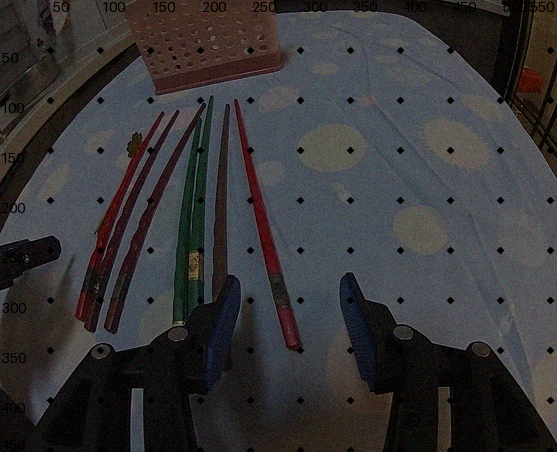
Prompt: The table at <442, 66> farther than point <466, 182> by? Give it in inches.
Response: 4.0

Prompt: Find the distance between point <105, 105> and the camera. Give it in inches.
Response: 14.5

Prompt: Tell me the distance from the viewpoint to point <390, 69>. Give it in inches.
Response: 10.3

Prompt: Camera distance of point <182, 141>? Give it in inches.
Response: 9.1

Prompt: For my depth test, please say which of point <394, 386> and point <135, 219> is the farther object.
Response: point <135, 219>

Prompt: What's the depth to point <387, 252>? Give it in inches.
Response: 5.5

